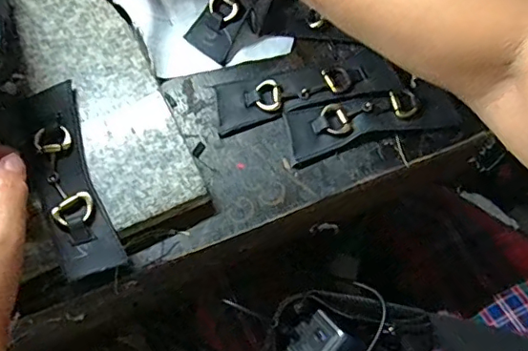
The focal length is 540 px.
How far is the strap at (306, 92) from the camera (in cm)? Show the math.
Edge pixels: (217, 115), (393, 68)
Physical size ≈ 13.8 cm
Size in the image = sqrt((393 - 217)^2 + (115 - 68)^2) = 182 px
Depth = focal length * physical size / size in the image = 540 * 13.8 / 182 = 40.9 cm
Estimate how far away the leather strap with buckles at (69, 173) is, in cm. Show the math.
Edge pixels: (38, 92), (97, 275)
Physical size ≈ 12.6 cm
Size in the image = sqrt((97 - 38)^2 + (275 - 92)^2) = 192 px
Depth = focal length * physical size / size in the image = 540 * 12.6 / 192 = 35.4 cm
